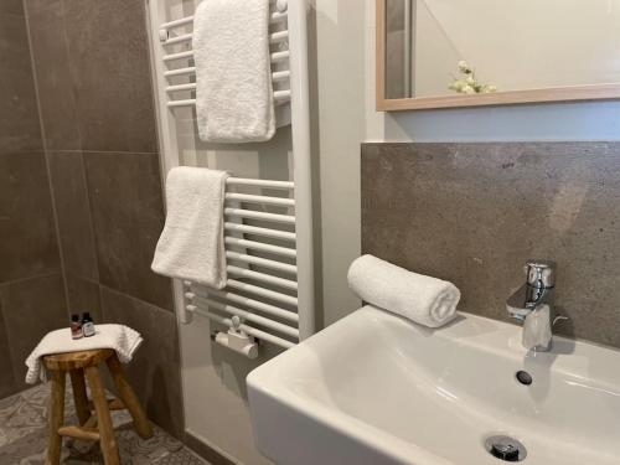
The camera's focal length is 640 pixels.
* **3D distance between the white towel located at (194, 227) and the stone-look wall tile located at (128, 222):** 0.6 m.
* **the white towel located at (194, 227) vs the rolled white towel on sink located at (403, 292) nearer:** The rolled white towel on sink.
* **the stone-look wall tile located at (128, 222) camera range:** 2.5 m.
